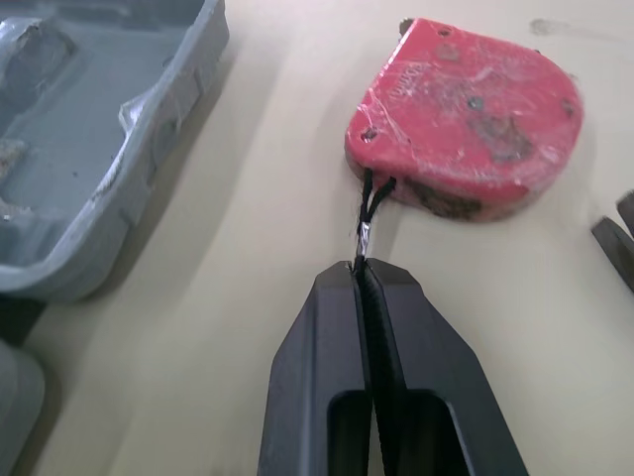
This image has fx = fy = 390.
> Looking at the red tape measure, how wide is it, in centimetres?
The real width of the red tape measure is roughly 5.8 cm.
